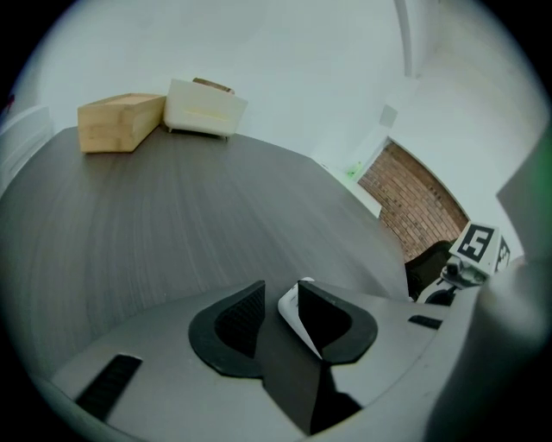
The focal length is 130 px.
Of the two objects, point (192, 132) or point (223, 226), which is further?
point (192, 132)

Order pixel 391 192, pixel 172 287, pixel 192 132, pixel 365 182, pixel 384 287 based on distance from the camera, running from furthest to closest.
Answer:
pixel 365 182 > pixel 391 192 > pixel 192 132 > pixel 384 287 > pixel 172 287

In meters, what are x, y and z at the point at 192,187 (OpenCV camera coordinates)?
(-0.120, -0.043, 0.163)

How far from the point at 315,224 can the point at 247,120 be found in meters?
0.493

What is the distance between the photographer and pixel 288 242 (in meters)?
0.179

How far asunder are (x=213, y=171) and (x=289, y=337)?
0.847 feet

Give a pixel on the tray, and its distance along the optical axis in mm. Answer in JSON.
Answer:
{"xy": [204, 107], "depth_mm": 238}

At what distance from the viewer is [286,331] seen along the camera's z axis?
0.313ft

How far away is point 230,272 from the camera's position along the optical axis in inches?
4.49

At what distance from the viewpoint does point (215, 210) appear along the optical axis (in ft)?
0.513

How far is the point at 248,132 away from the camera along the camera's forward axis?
49.2cm

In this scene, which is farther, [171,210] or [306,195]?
[306,195]

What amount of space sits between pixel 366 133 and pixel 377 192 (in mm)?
667

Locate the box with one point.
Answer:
[120,120]

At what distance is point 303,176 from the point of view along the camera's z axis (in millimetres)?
435

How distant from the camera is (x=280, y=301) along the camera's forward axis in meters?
0.110

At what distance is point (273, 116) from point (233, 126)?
0.880 ft

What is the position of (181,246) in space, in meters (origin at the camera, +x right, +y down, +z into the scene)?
(-0.091, 0.027, 0.106)

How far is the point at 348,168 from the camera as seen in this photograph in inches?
53.98
